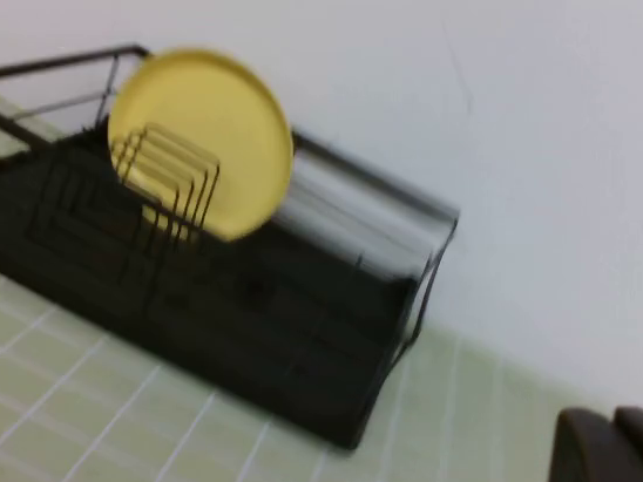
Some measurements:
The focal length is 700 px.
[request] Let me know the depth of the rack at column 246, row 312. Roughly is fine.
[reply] 57 cm
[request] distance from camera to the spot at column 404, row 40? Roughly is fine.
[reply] 67 cm
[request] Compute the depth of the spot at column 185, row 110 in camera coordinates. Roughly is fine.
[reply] 67 cm
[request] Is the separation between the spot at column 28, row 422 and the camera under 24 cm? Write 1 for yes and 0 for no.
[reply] 0
